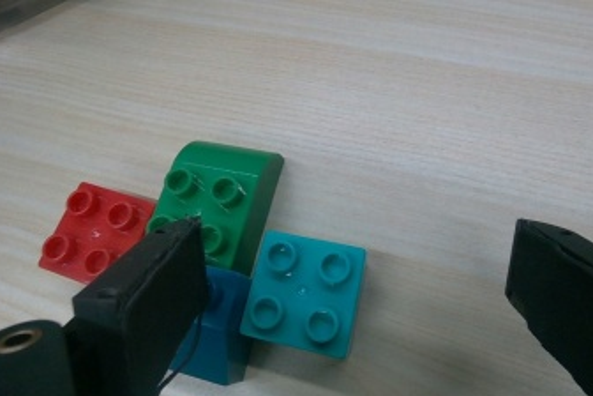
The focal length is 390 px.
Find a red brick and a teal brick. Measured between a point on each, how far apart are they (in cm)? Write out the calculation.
Red brick: at (92, 232), depth: about 12.7 cm
Teal brick: at (309, 294), depth: about 11.1 cm
Gap across the image: about 7.5 cm
Depth gap = 12.7 - 11.1 = 1.6 cm
Distance = sqrt(gap across the image^2 + depth gap^2) = sqrt(7.5^2 + 1.6^2) = 7.7 cm
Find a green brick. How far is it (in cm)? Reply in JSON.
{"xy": [219, 207], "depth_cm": 12.3}
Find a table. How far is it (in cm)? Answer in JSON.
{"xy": [482, 115], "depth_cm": 14.4}
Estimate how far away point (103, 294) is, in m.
0.06
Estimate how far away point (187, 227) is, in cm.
8.4
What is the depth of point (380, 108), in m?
0.15
